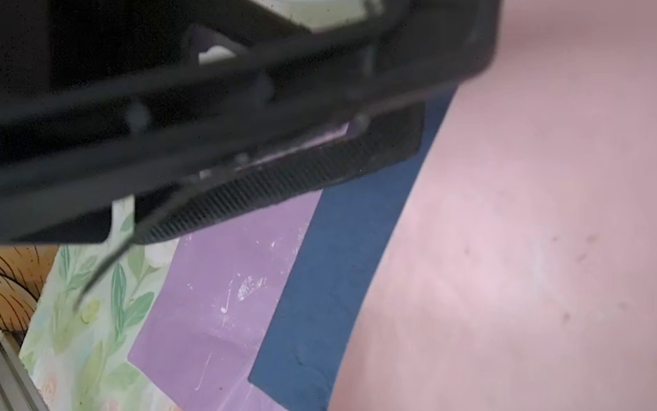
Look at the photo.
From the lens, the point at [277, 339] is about 183 mm away.
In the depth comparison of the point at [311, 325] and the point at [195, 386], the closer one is the point at [311, 325].
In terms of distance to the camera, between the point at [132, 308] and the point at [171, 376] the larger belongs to the point at [132, 308].
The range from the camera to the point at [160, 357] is 350 mm.
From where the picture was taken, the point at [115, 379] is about 379 mm away.
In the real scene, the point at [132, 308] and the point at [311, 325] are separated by 279 mm, point to point.
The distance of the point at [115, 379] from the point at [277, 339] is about 267 mm.
